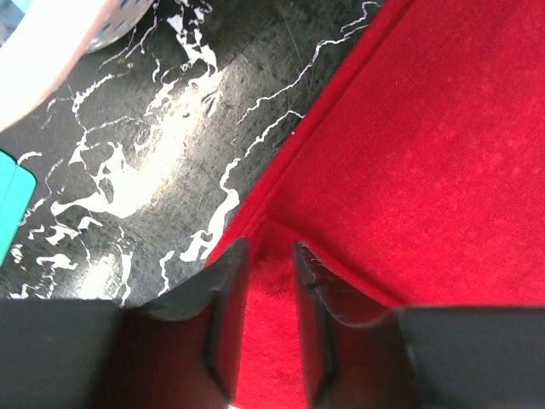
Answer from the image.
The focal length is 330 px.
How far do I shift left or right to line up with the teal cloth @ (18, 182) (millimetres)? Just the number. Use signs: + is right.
-132

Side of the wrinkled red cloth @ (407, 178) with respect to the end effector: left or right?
right

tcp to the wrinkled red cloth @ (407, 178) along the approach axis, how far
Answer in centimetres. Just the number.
3.0

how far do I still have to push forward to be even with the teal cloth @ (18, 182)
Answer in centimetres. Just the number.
3.9

